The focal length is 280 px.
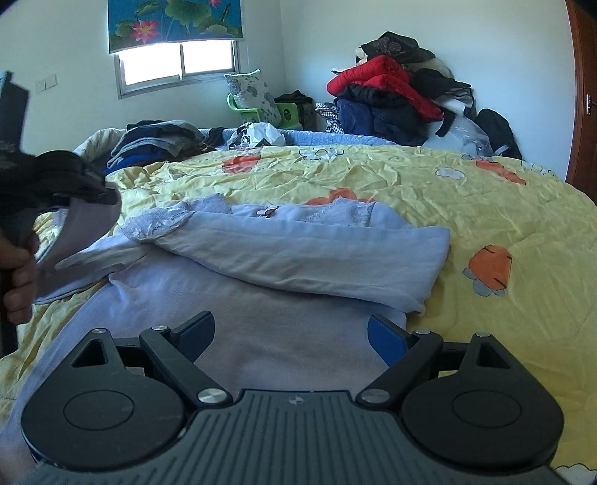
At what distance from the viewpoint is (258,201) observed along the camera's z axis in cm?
40.5

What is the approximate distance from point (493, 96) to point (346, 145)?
1.598 metres

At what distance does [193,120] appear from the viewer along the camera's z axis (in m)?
2.063

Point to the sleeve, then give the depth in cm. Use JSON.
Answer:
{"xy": [89, 227], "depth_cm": 22.1}

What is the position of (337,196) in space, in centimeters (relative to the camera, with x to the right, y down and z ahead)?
(6.2, -7.5, 38.9)

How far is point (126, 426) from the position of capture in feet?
0.131

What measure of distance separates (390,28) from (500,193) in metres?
2.045

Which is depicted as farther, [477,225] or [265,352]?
[477,225]

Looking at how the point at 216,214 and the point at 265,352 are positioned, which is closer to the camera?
the point at 265,352

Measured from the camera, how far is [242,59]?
84.46 inches

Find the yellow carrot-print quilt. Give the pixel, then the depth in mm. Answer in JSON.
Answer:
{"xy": [466, 208], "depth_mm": 344}

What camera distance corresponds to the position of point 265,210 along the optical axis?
0.376 metres

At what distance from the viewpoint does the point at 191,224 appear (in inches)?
13.73

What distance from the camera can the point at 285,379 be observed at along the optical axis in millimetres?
160

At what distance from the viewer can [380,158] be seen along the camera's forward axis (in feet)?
1.841

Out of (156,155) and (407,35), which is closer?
(156,155)

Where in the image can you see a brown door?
[586,93]

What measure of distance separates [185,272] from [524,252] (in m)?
0.377

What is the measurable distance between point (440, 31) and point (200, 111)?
203.7 cm

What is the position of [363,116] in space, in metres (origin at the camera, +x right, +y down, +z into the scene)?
(0.377, -0.719, 1.351)
